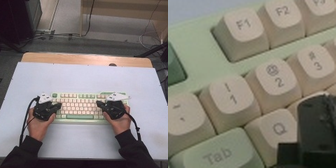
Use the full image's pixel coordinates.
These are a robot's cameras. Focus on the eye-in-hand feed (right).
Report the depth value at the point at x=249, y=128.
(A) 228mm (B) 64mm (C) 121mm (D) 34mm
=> (C) 121mm
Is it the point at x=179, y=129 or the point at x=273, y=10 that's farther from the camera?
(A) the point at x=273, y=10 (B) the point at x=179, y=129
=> (A) the point at x=273, y=10
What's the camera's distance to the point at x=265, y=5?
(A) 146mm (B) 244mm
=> (A) 146mm
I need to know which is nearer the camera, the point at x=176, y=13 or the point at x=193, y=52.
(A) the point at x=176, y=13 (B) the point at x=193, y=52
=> (B) the point at x=193, y=52
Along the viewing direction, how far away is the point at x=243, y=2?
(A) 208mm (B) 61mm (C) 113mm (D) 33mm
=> (A) 208mm
